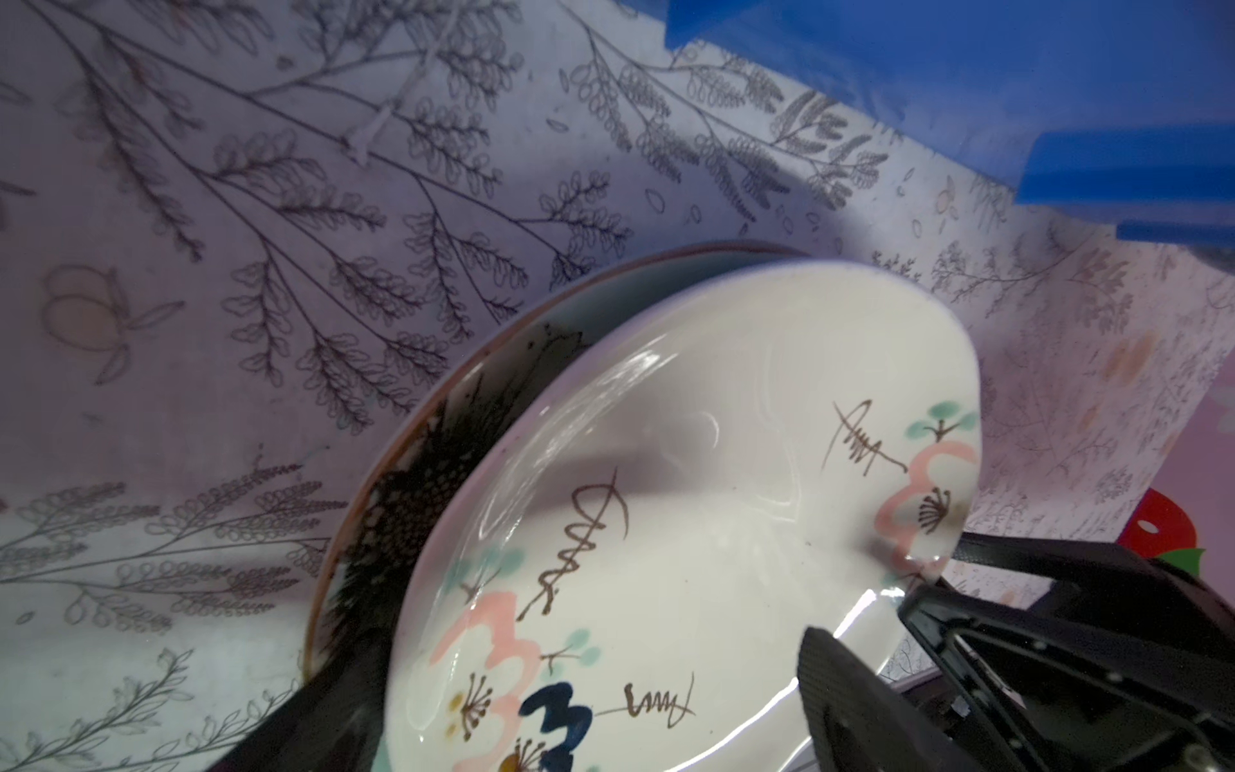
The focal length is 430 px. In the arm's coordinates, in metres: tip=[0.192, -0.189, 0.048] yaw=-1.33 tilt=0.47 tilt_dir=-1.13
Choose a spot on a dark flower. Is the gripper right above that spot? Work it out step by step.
Dark flower: at (414, 507)
Spot straight below the gripper: (553, 575)
Offset right in the image ≈ -0.030 m
Offset up in the image ≈ 0.030 m
Image right, in the arm's axes = (cos(yaw), sin(yaw)) = (cos(-1.33), sin(-1.33)) = (0.238, -0.971)
Image up, in the arm's axes = (-sin(yaw), cos(yaw)) = (0.971, 0.238)
Move = offset right × image right + offset up × image up = -0.030 × (0.238, -0.971) + 0.030 × (0.971, 0.238) = (0.022, 0.036) m
Target = tip + move = (0.192, -0.189) + (0.022, 0.036) = (0.214, -0.153) m
Length of the move = √(0.022² + 0.036²) = 0.042 m
Lined up (within 0.02 m)? 0.042 ≥ 0.02, so no
